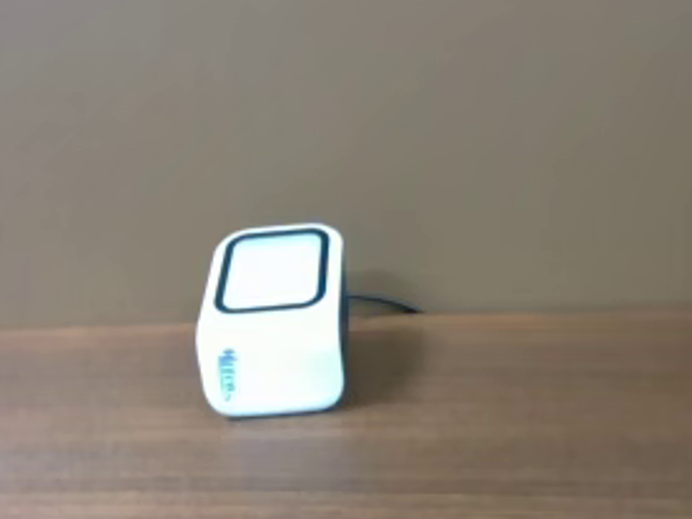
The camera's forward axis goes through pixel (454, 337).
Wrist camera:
<question>Roughly where is the white barcode scanner relative to the camera, in centimeters? Use x forward, y left, z up for the axes and give x, y, z.</question>
<answer>(50.0, 11.3, 0.4)</answer>
